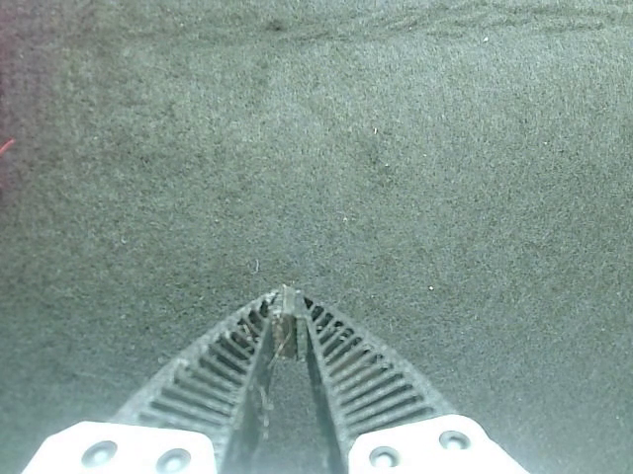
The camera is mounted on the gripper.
What's the distance to the surface at column 98, row 208 from the camera position (cm)? Answer in a sentence.
From where the picture was taken, the surface at column 98, row 208 is about 15.9 cm away.
What's the distance to the surface at column 355, row 428 from the camera position (cm)? Answer in a sentence.
From where the picture was taken, the surface at column 355, row 428 is about 8.1 cm away.
What's the distance to the surface at column 281, row 137 from the camera position (cm)? Answer in a sentence.
From where the picture was taken, the surface at column 281, row 137 is about 17.2 cm away.
What's the distance to the surface at column 244, row 297 from the camera position (cm)? Answer in a sentence.
From where the picture was taken, the surface at column 244, row 297 is about 15.9 cm away.
What's the distance to the surface at column 512, row 369 from the camera position (cm)? Answer in a sentence.
From where the picture was taken, the surface at column 512, row 369 is about 16.7 cm away.
What's the distance to the surface at column 579, row 233 from the camera position (cm)? Answer in a sentence.
From where the picture was taken, the surface at column 579, row 233 is about 18.4 cm away.
